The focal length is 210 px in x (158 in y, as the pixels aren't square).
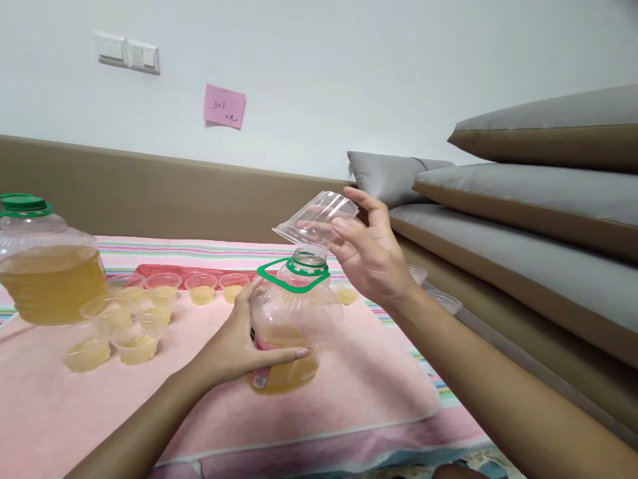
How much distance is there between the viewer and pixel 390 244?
22.0 cm

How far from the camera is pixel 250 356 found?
225mm

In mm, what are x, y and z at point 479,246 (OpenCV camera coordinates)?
(371, 23, 588)

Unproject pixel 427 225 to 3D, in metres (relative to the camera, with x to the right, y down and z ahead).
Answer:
(0.319, -0.053, 0.720)

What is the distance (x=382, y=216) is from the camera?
23.3cm

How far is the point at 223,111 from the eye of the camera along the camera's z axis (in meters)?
0.726

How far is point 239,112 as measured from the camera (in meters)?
0.756

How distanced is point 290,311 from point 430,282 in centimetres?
56.3

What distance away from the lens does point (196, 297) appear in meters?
0.441

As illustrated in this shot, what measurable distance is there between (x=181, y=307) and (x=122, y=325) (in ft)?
0.381

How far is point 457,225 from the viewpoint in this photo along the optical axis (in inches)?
26.21

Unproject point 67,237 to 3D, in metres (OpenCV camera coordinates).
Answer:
(-0.400, -0.004, 0.270)

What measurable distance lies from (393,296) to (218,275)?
49.5cm

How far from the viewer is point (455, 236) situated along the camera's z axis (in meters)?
0.652

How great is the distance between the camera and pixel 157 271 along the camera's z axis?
48.1cm
